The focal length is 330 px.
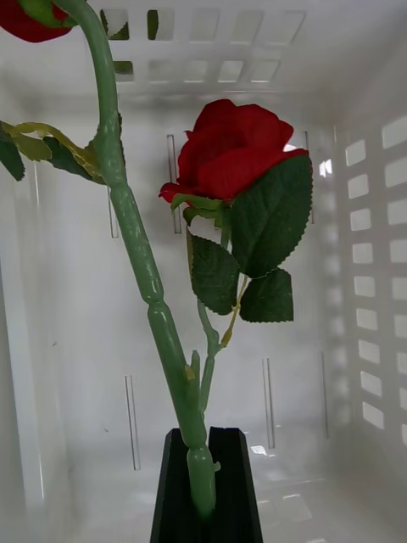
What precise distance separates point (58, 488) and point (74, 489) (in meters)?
0.020

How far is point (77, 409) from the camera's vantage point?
0.253m

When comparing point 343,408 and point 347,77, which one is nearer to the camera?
point 347,77

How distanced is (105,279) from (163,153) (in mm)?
106

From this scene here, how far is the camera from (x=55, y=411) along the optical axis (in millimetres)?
250

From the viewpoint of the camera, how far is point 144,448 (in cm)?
26.1

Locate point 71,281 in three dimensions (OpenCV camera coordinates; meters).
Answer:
(-0.096, 0.006, 0.251)

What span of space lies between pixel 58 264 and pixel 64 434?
0.130 meters

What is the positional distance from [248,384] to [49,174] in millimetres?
223

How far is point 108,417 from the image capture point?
256 millimetres

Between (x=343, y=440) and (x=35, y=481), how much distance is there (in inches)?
9.13

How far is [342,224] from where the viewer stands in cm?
26.7

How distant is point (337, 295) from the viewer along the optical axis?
0.273m

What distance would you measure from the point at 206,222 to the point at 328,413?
0.185m

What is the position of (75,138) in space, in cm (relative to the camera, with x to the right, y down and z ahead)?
(-9.3, -10.0, 24.7)

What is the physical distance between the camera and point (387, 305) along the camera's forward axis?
0.761 feet

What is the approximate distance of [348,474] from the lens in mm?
261

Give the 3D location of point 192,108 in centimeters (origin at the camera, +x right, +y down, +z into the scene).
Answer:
(-0.6, -12.6, 25.4)

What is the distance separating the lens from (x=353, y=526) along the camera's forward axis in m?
0.228
